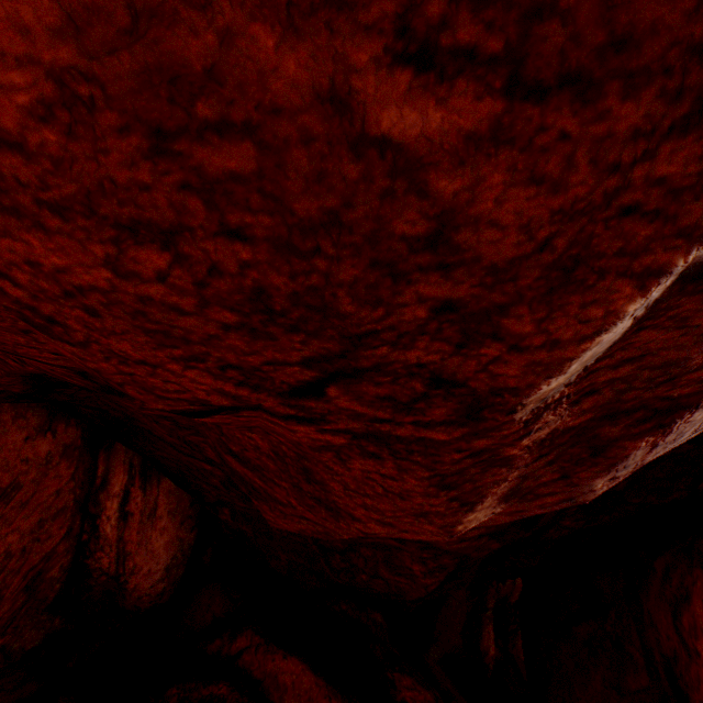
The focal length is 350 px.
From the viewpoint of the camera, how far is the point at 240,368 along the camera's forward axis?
6.20 feet

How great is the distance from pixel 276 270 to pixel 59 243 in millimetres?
851

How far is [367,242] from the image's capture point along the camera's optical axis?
1.32 meters

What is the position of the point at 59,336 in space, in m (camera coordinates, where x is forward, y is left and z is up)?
(1.82, 1.51, 0.08)

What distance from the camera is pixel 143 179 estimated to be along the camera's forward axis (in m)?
1.22

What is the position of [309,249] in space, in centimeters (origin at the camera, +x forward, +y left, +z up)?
(135, 16, 39)

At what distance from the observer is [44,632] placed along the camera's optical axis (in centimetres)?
532

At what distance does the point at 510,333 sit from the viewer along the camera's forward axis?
1688 millimetres

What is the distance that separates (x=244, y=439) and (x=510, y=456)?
2265mm

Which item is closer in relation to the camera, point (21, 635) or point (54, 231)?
point (54, 231)

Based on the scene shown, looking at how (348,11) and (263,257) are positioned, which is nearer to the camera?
(348,11)

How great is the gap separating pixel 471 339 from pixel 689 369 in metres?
1.83

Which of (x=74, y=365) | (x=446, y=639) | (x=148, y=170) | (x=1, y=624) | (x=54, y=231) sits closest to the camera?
(x=148, y=170)

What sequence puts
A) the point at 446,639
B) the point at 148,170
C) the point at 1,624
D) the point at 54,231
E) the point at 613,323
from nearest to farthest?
the point at 148,170 < the point at 54,231 < the point at 613,323 < the point at 1,624 < the point at 446,639

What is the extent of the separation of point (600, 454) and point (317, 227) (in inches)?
124

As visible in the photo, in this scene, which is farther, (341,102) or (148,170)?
(148,170)

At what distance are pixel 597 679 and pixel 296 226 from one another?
10008 millimetres

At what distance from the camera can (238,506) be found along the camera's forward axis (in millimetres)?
6195

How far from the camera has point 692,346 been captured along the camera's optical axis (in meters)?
2.20

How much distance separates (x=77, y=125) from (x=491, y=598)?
3733 cm

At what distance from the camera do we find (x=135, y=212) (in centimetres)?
129

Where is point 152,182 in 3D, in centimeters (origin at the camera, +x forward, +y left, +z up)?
(123, 70, 59)

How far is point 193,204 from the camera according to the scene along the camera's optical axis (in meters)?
1.28
